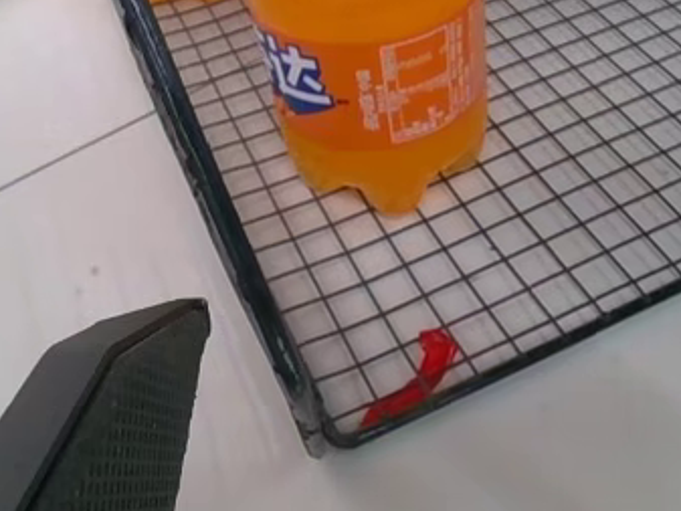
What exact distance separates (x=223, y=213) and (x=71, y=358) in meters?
0.05

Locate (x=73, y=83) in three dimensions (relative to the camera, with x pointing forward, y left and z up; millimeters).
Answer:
(300, 97, 63)

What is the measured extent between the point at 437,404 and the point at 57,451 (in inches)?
5.50

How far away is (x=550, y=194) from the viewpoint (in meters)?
0.24

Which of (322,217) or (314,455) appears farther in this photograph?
(322,217)

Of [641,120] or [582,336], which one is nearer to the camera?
[582,336]

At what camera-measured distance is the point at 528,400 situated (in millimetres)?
194

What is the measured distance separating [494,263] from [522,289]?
0.041ft

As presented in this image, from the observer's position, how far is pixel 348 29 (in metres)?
0.19

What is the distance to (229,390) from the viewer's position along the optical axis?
21.2 cm

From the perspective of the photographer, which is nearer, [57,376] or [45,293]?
[57,376]

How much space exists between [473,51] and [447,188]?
0.05m

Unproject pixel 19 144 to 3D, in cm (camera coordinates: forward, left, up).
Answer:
(28.5, 11.1, 3.9)

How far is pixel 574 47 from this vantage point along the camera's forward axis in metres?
0.28

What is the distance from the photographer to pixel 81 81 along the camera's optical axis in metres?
0.30

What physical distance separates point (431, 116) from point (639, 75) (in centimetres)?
9.4

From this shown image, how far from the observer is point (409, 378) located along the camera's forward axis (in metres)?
0.20

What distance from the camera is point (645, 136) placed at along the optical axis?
0.24 meters

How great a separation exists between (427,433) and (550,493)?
32 mm

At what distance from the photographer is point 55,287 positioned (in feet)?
0.80

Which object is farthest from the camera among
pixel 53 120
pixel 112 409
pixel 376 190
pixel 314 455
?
pixel 53 120

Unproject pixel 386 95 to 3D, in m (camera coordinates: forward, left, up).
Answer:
(0.202, -0.012, 0.040)

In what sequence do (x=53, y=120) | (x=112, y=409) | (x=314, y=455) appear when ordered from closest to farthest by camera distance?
1. (x=112, y=409)
2. (x=314, y=455)
3. (x=53, y=120)
